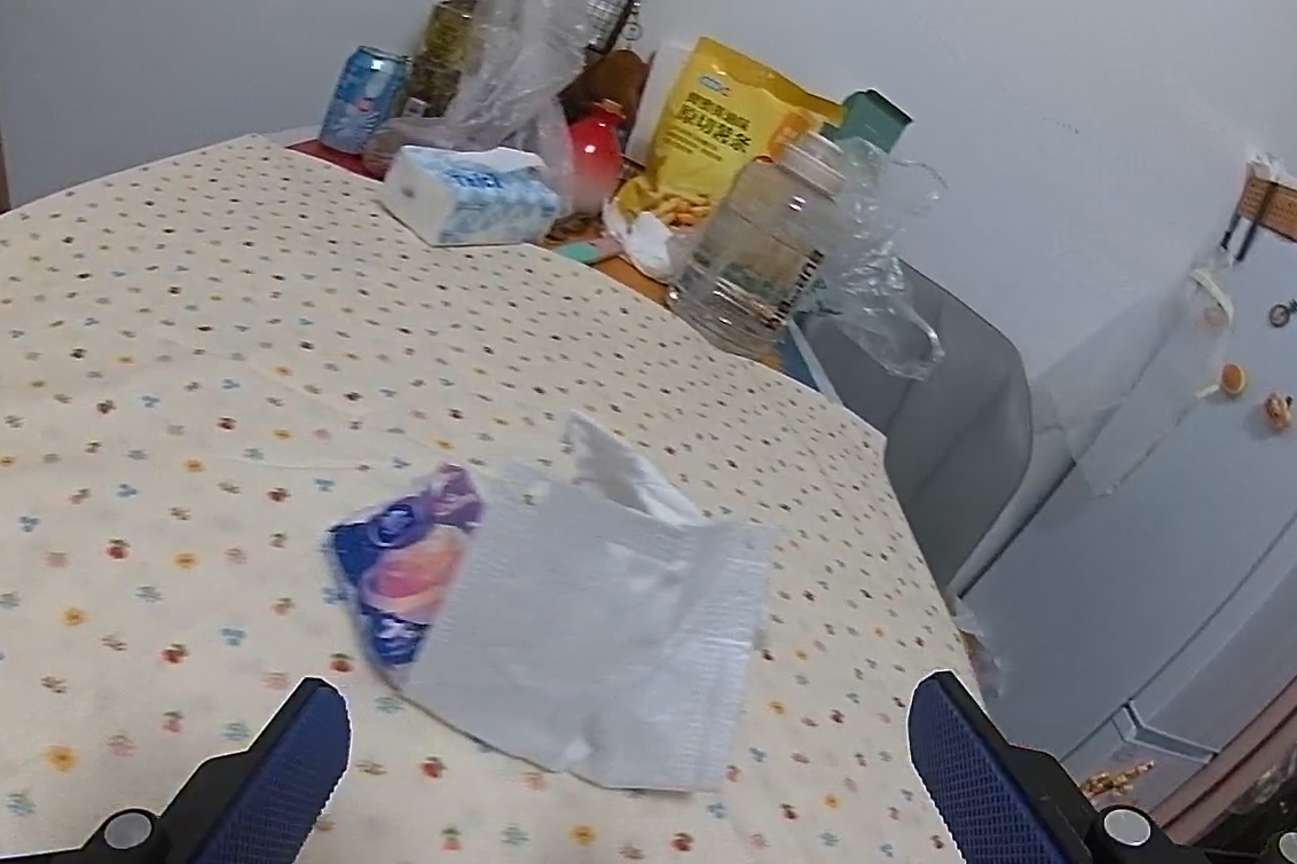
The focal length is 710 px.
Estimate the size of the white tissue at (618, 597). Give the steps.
Physical size ≈ 10.6 cm
Edges: (547, 768), (667, 481)
Apparent size = √((667 - 547)² + (768 - 481)²) = 311 px
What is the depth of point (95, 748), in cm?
14.3
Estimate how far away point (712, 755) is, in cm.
21.7
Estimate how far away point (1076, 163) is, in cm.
93.8
